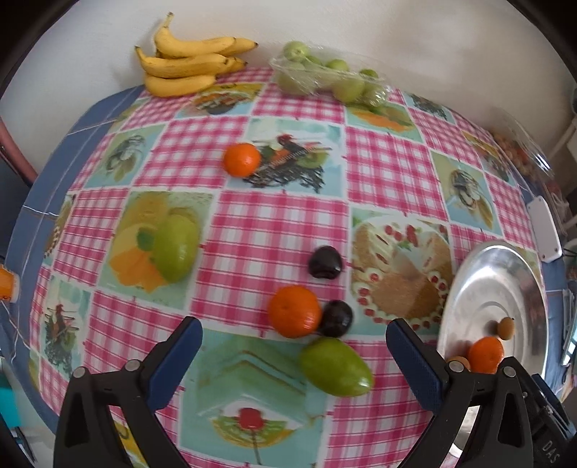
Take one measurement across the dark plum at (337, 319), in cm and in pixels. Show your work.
Actual size ≈ 2.2 cm
Endpoints: (321, 315), (352, 324)
Apparent size = √((352 − 321)² + (324 − 315)²) = 32 px
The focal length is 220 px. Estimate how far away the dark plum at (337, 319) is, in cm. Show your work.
Distance from the camera = focal length × actual size ÷ apparent size = 220 × 2.2 ÷ 32 = 15.1 cm
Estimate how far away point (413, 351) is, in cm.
7.7
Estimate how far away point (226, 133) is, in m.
0.235
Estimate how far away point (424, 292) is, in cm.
17.4
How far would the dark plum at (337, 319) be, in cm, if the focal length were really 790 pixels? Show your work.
Distance from the camera = focal length × actual size ÷ apparent size = 790 × 2.2 ÷ 32 = 54.3 cm
